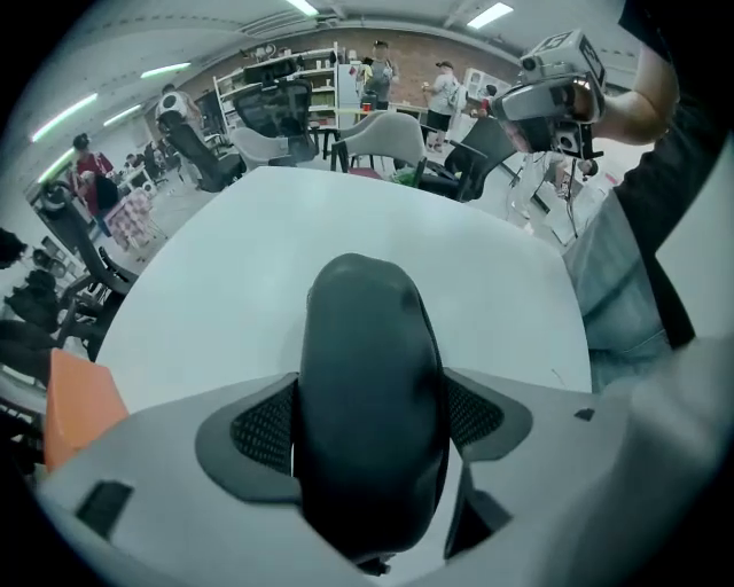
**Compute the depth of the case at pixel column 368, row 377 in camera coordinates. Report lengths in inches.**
The camera sees the case at pixel column 368, row 377 at a depth of 3.4 inches.

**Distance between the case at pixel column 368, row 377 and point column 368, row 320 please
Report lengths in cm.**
The distance from the case at pixel column 368, row 377 to point column 368, row 320 is 3.1 centimeters.

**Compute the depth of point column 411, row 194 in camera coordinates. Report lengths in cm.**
The camera is separated from point column 411, row 194 by 23.6 centimeters.

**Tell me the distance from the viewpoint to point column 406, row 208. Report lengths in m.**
Point column 406, row 208 sits 0.217 meters from the camera.

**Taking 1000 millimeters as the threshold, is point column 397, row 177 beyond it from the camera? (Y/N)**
N

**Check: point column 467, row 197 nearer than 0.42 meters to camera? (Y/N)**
N

